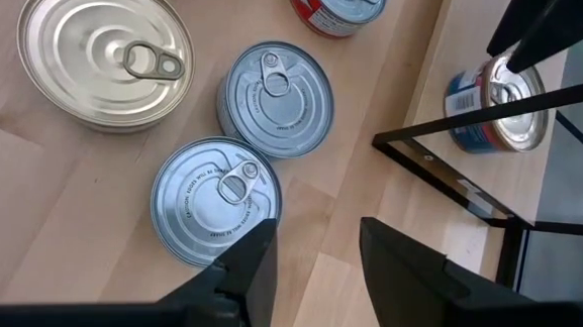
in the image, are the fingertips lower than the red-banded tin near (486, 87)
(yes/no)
Yes.
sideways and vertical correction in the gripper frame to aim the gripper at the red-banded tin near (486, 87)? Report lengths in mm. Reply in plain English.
Aligning the claw with the red-banded tin near (486, 87) in the gripper frame takes 147 mm right and 32 mm up.
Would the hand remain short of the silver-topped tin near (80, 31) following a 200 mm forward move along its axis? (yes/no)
no
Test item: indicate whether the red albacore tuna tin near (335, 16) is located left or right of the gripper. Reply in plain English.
Right, that's it.
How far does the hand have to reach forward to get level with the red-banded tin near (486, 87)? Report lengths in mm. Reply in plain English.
Something like 172 mm.
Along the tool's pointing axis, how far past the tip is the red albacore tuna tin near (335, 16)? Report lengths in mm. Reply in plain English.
Looks like 205 mm.
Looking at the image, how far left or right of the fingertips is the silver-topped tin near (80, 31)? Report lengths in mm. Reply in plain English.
That's 122 mm left.
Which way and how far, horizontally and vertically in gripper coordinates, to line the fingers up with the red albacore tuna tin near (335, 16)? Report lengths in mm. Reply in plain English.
The gripper should go 30 mm right and 85 mm up.
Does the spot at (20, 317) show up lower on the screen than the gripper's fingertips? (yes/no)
Yes.
